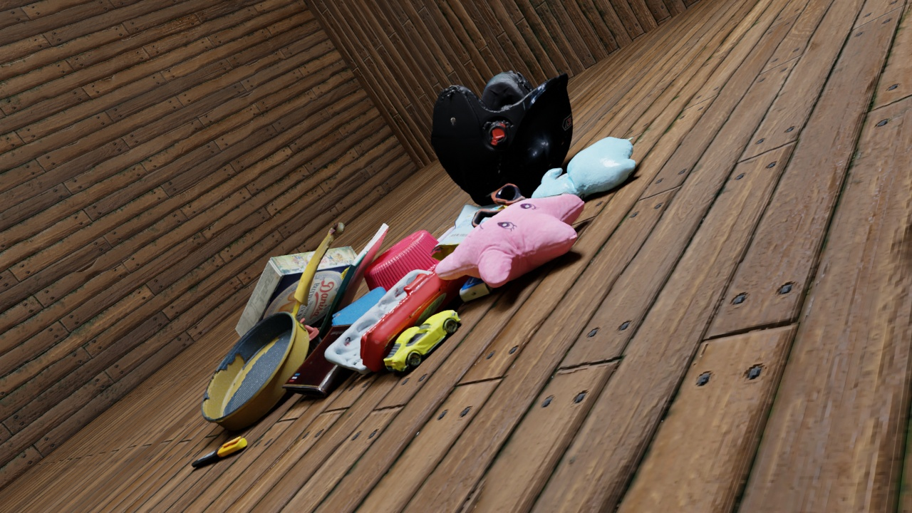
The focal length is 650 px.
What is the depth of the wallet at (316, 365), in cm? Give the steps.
Endpoints: (347, 325), (293, 393)
True size: about 11.9 cm
Apparent size = sqrt((347 - 293)^2 + (393 - 325)^2) = 87 px
Distance = focal length * true size / apparent size = 650 * 11.9 / 87 = 88.9 cm
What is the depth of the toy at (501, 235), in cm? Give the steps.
Endpoints: (438, 276), (584, 201)
True size: about 19.6 cm
Apparent size = sqrt((584 - 438)^2 + (276 - 201)^2) = 164 px
Distance = focal length * true size / apparent size = 650 * 19.6 / 164 = 77.7 cm
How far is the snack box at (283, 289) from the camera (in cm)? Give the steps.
Endpoints: (237, 333), (355, 252)
True size: about 25.5 cm
Apparent size = sqrt((355 - 237)^2 + (333 - 252)^2) = 143 px
Distance = focal length * true size / apparent size = 650 * 25.5 / 143 = 115.9 cm
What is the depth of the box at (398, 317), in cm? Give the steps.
Endpoints: (325, 356), (466, 277)
True size: about 20.9 cm
Apparent size = sqrt((466 - 325)^2 + (356 - 277)^2) = 162 px
Distance = focal length * true size / apparent size = 650 * 20.9 / 162 = 83.9 cm
